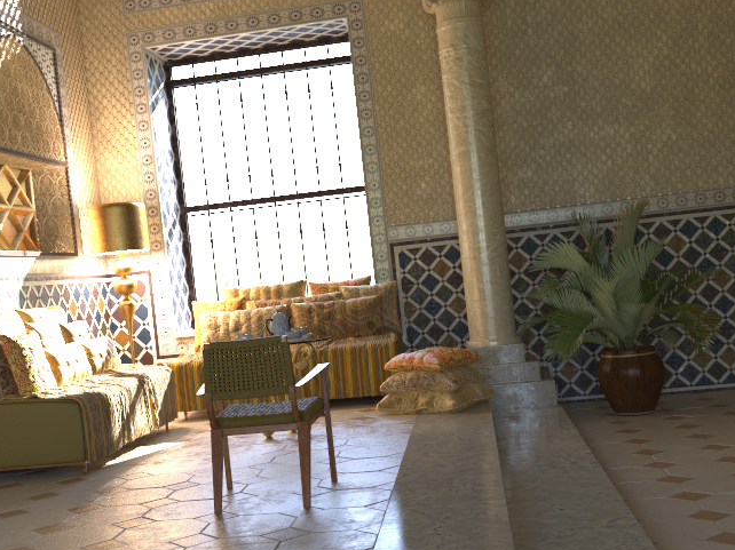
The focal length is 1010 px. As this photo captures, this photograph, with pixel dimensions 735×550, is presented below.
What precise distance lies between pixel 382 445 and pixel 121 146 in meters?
6.62

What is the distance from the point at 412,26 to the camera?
43.9ft

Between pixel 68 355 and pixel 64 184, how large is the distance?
10.5 ft

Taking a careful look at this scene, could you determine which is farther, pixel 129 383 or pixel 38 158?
pixel 38 158

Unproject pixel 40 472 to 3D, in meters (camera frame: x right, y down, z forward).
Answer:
(-3.14, 1.90, 9.55)

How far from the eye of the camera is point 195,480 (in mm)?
8384

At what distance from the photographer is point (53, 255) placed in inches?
471

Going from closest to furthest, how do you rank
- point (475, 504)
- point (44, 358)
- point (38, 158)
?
point (475, 504) < point (44, 358) < point (38, 158)

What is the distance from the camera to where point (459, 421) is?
33.6ft

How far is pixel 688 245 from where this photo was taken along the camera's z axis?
13079 mm

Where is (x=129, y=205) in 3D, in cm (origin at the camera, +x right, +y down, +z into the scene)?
(-301, -89, 1272)

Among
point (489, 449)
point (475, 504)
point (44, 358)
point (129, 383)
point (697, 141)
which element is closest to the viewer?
point (475, 504)

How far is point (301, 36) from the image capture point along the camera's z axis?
1416 centimetres

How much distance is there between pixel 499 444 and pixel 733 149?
5.63 meters

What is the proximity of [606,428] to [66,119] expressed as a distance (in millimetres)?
7649

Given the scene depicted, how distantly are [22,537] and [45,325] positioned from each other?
154 inches

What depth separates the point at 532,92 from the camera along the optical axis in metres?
13.2

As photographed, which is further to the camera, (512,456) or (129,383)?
(129,383)

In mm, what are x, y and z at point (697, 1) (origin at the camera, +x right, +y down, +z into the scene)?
(4127, -3427, 13042)

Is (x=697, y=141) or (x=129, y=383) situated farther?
(x=697, y=141)

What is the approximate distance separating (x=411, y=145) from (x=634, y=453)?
17.7 ft

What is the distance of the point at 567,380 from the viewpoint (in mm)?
13240

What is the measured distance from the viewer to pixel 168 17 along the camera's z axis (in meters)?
13.7
